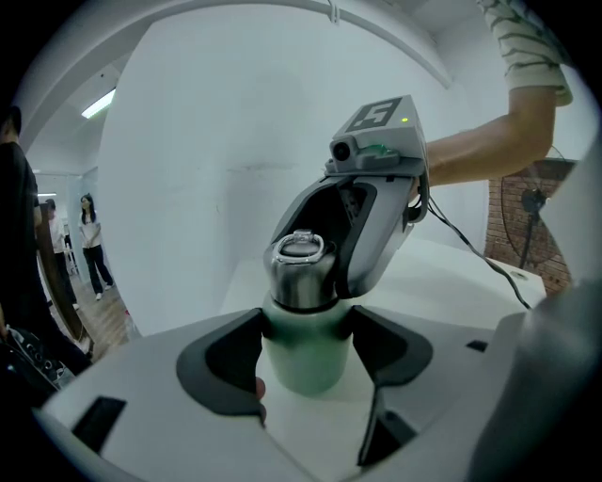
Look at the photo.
**Question:** Tell me how far into the scene the point at (218,178) sits, measured from the camera. Report lengths in cm. Round it. Return JSON.
**Answer:** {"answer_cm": 36}

**Question:** I need to know: is the pale green bottle near (303,362) over 7 cm from the camera? Return JSON.
**Answer:** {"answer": true}

**Question:** Estimate how far the pale green bottle near (303,362) lies from the point at (209,175) in the physical scene. Report lengths in cm. Round it. Return JSON.
**Answer:** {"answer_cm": 47}

